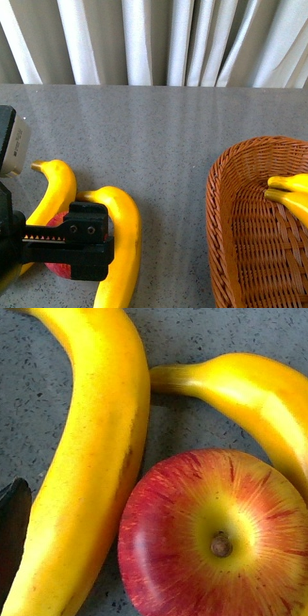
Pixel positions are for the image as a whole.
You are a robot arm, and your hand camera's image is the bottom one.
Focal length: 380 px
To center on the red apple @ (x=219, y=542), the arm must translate right.
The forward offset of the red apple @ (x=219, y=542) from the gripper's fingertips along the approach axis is 8 mm.
